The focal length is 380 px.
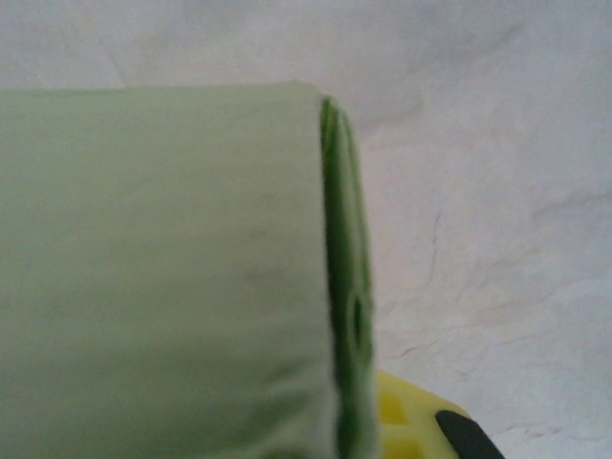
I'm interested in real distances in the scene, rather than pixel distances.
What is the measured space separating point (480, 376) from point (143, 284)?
0.758ft

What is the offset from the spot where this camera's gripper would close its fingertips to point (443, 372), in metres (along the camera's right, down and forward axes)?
(0.090, 0.057, 0.150)

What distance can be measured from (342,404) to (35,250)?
0.107 meters

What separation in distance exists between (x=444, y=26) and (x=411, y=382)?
218mm

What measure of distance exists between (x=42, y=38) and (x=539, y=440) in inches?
15.48

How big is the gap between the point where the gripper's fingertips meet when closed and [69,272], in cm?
8.5

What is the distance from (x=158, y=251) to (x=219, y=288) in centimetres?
2.5

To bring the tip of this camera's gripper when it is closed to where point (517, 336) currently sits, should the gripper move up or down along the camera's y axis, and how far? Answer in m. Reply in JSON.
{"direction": "down", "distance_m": 0.039}

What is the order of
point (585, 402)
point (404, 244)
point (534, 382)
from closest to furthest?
point (404, 244) < point (534, 382) < point (585, 402)

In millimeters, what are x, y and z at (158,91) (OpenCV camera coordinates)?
(-66, -64, 172)

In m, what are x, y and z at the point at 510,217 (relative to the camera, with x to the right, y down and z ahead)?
(0.141, -0.009, 0.252)

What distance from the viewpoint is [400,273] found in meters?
0.225

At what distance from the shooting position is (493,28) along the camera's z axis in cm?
23.6

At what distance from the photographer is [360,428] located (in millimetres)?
62

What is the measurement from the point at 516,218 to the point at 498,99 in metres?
0.080

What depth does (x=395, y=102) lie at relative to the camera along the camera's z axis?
0.707 ft

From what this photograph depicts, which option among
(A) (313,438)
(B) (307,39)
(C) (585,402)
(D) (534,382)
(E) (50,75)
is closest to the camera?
(A) (313,438)

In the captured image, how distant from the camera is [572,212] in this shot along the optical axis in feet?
0.896

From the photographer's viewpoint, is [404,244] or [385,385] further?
[404,244]

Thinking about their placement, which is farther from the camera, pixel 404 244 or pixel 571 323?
pixel 571 323

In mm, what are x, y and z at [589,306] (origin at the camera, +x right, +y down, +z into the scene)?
(223, 59, 288)

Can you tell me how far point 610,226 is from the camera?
0.289 metres

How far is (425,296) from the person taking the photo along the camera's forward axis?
233mm

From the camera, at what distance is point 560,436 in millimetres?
287

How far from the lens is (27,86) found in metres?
0.155

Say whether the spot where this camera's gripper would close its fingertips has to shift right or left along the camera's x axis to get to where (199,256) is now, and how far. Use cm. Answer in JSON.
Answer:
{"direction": "left", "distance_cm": 3.6}

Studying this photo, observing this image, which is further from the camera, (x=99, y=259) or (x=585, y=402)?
(x=585, y=402)
